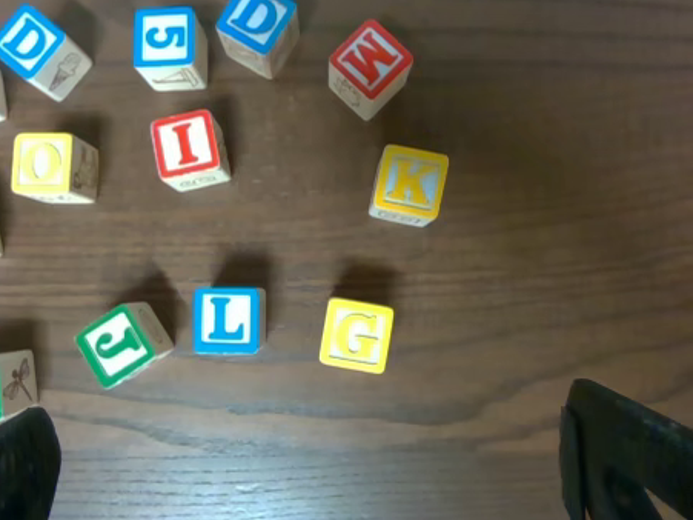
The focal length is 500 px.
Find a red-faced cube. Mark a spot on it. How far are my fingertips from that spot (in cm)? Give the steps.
Where the fingertips would meet: pixel (293, 439), depth ≈ 9.5 cm
Red-faced cube: pixel (188, 140), depth ≈ 23.8 cm
Forward = object depth - fingertip depth = 23.8 - 9.5 = 14.3 cm
Right of the fingertips ≈ -5.1 cm
Down from the fingertips ≈ -9.0 cm
Total distance = sqrt(forward^2 + right^2 + down^2) = sqrt(14.3^2 + (-5.1)^2 + (-9.0)^2) = 17.6 cm
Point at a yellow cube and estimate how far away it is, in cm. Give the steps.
Position in the image: (355, 340)
Opposite edges: (325, 330), (390, 342)
Size in the image = sqrt((390 - 325)^2 + (342 - 330)^2) = 66 px
Real size ≈ 3.0 cm
Distance from the camera = focal length * real size / size in the image = 500 * 3.0 / 66 = 22.7 cm
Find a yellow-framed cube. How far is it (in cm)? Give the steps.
Position in the image: (56, 160)
Opposite edges: (54, 133), (54, 202)
Size in the image = 202 - 133 = 69 px
Real size ≈ 3.4 cm
Distance from the camera = focal length * real size / size in the image = 500 * 3.4 / 69 = 24.6 cm
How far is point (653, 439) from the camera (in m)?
0.071
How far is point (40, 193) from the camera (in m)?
0.242
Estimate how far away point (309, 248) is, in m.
0.262
